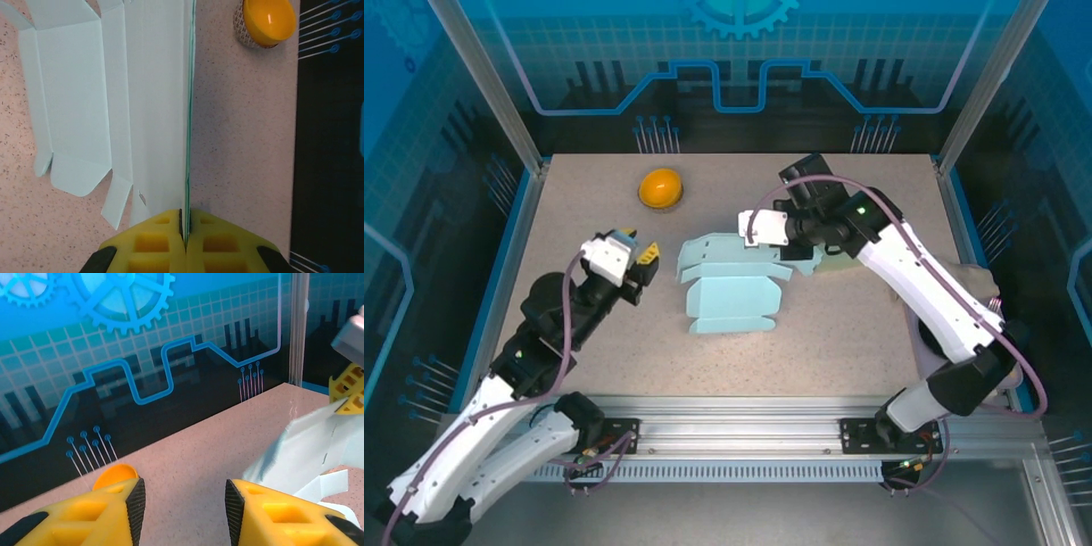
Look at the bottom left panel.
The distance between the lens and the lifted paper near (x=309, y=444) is 25.7 centimeters.
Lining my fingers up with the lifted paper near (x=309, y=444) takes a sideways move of 14.5 centimeters to the right.
